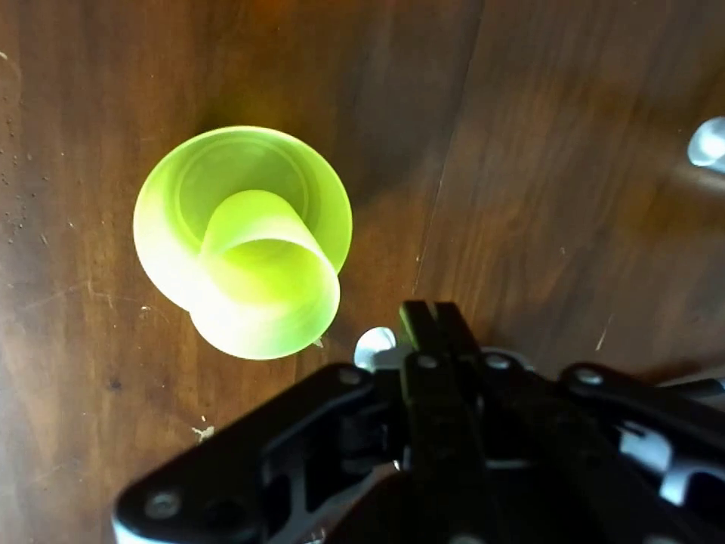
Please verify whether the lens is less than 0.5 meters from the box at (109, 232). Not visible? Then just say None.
None

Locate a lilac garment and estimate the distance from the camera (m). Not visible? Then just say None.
None

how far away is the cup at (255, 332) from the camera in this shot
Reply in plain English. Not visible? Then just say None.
The z-distance from the camera to the cup at (255, 332) is 0.314 meters.

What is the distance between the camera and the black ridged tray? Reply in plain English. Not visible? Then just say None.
None

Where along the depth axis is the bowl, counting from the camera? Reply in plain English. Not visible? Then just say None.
Looking through the camera, the bowl is about 0.331 meters away.

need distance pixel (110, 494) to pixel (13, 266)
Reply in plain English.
Measured in 3D, the distance from pixel (110, 494) to pixel (13, 266) is 0.221 meters.

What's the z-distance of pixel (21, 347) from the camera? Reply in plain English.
Pixel (21, 347) sits 0.360 meters from the camera.

